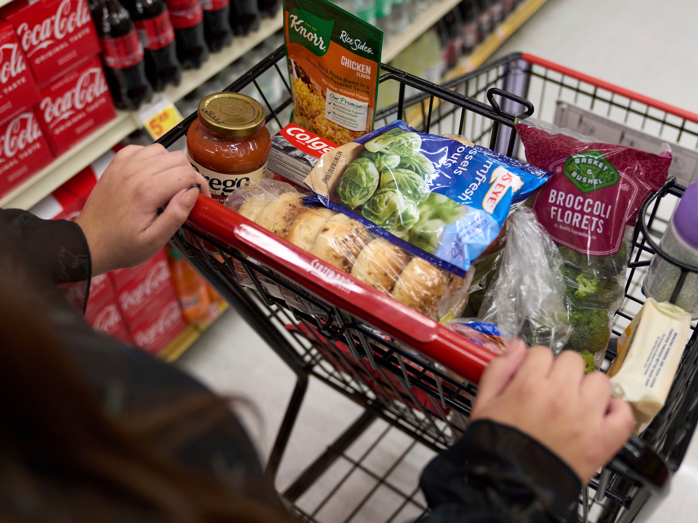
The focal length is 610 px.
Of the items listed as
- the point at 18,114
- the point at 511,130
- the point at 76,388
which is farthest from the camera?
the point at 18,114

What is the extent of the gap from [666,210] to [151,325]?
1.72 metres

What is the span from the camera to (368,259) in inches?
30.0

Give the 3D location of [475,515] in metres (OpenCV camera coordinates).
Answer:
(0.12, 0.24, 0.57)

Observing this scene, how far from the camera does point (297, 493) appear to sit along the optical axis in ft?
4.76

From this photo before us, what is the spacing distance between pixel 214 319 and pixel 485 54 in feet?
5.49

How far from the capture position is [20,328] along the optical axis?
1.37 feet

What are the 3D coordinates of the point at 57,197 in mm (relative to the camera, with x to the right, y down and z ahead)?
(-678, -149, 1430)

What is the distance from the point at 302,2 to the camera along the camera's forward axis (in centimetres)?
85

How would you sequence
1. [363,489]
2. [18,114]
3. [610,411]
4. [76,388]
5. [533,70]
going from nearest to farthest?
[76,388] < [610,411] < [18,114] < [363,489] < [533,70]

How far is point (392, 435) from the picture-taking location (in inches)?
66.1

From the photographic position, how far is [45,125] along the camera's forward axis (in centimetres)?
132

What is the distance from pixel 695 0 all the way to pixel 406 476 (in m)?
2.80

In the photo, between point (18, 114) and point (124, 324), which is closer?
point (18, 114)

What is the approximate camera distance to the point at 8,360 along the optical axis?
422 millimetres

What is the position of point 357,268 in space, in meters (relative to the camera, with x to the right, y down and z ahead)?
(0.01, 0.01, 0.76)

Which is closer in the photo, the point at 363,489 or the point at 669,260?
the point at 669,260

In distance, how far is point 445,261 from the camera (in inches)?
29.5

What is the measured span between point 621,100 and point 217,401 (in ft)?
7.26

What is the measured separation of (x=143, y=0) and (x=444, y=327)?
1154mm

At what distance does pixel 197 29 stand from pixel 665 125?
1506mm

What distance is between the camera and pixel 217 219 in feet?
2.41

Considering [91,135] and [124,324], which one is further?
[124,324]
